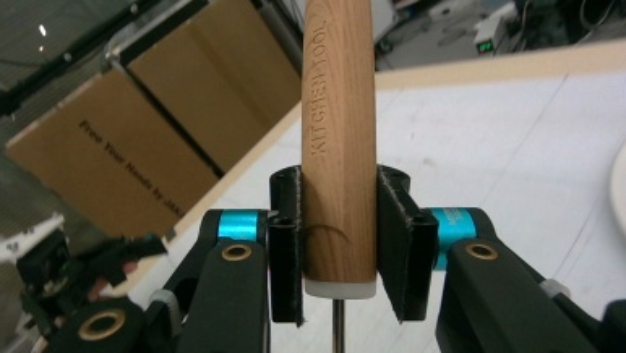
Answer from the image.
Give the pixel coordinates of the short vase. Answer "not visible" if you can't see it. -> not visible
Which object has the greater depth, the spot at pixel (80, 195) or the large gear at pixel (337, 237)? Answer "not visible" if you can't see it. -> not visible
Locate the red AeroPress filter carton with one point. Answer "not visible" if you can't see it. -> not visible
